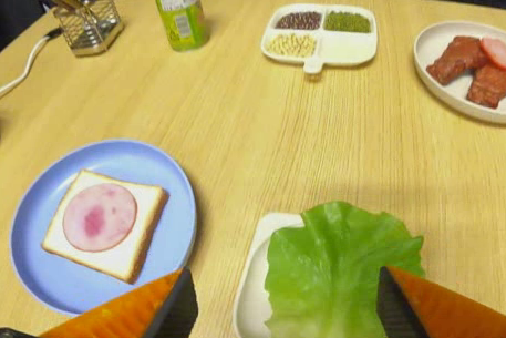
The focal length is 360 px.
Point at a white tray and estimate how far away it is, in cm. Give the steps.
Pixel: (346, 47)
Opposite edges: (261, 36), (377, 41)
Apparent size = sqrt((377 - 261)**2 + (41 - 36)**2) = 116 px
Actual size ~ 16.5 cm
Depth = focal length * actual size / apparent size = 360 * 16.5 / 116 = 51.2 cm
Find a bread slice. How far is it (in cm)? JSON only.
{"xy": [119, 260], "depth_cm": 26.8}
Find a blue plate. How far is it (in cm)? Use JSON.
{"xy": [64, 285], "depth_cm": 25.5}
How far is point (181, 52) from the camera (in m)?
0.530
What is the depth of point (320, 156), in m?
0.370
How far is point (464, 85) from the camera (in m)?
0.417
